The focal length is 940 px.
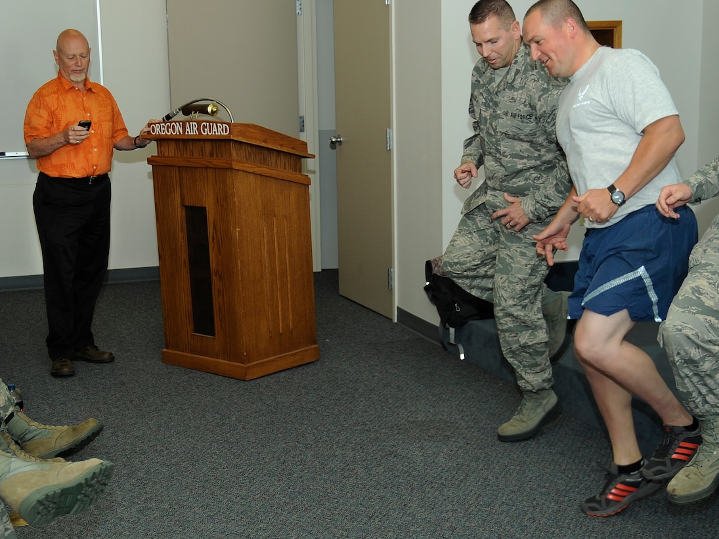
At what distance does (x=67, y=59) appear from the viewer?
457 cm

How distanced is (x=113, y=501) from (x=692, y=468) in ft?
6.06

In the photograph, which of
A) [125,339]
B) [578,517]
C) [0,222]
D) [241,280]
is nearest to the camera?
[578,517]

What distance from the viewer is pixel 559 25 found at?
305cm

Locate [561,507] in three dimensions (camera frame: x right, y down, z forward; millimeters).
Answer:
(654, 776, 3104)

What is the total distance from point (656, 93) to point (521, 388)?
1.33 meters

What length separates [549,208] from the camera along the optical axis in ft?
11.9

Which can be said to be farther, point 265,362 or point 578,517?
point 265,362

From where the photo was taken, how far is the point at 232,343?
4488 mm

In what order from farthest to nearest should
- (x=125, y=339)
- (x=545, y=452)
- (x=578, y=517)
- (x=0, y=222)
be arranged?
1. (x=0, y=222)
2. (x=125, y=339)
3. (x=545, y=452)
4. (x=578, y=517)

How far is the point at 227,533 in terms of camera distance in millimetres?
2945

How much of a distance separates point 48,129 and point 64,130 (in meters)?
0.17

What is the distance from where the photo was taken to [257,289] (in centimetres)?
447

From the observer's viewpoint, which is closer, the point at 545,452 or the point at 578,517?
the point at 578,517

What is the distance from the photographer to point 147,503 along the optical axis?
315cm

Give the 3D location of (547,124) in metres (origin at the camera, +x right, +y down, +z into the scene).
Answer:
(0.70, -0.54, 3.61)

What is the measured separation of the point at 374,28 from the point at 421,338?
1.82 meters

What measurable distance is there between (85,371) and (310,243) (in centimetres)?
132

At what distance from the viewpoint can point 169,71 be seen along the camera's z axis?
6.70 m

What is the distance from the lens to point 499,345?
407 centimetres

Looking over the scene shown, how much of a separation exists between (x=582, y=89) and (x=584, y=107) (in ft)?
0.21

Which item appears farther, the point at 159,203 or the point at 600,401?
the point at 159,203

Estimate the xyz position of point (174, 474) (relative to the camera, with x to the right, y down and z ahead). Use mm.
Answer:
(-676, 754, 3386)
